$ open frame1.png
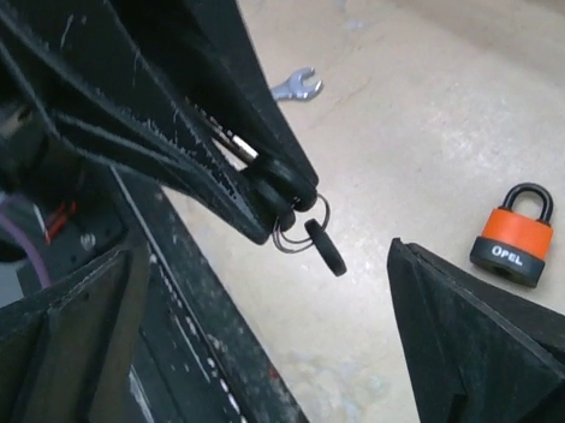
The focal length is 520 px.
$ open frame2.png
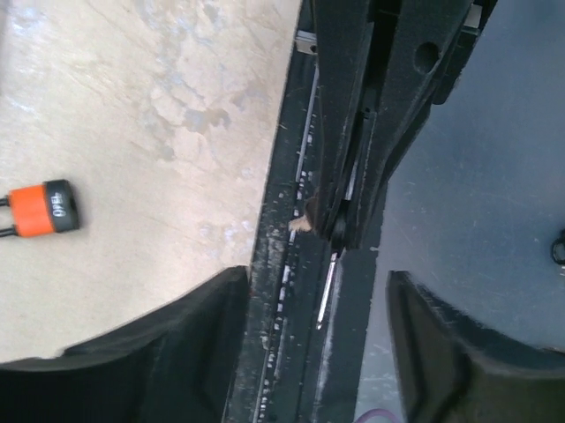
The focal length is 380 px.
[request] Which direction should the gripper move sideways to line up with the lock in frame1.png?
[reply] right
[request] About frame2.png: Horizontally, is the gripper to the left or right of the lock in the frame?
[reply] right
